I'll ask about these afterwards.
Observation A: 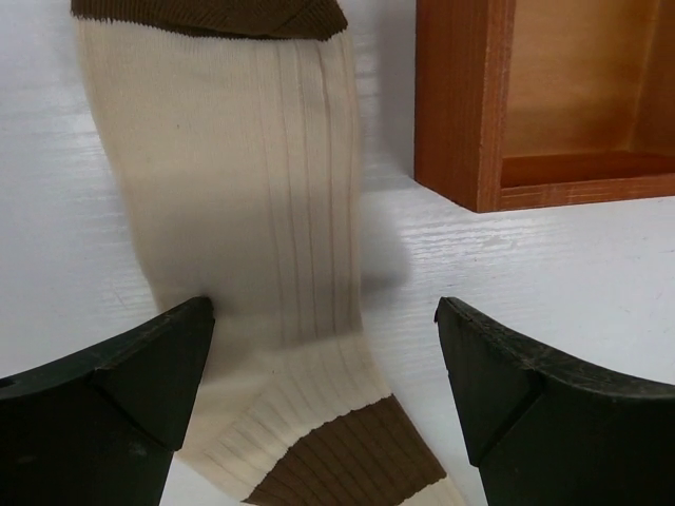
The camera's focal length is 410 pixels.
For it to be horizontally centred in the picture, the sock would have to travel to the right.
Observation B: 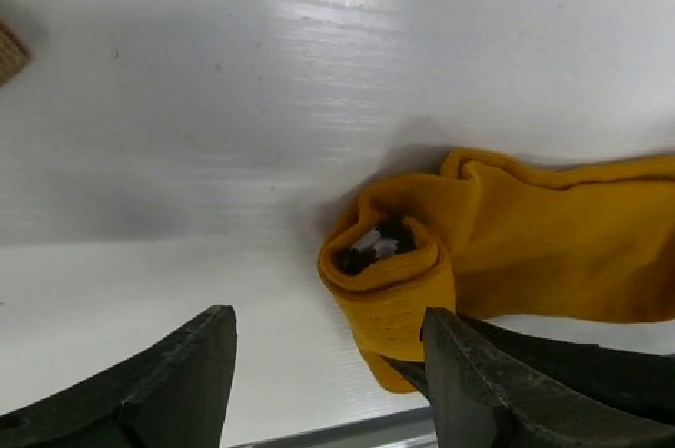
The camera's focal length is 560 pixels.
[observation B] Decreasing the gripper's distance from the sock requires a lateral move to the right.
